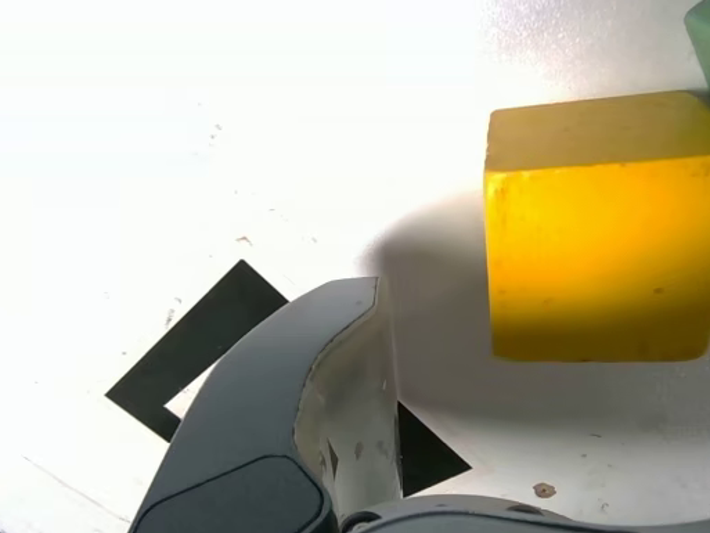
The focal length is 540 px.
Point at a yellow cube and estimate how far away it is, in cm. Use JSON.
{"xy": [608, 229], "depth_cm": 9.1}
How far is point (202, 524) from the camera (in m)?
0.068
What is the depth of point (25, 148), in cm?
15.2
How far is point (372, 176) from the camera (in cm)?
13.5
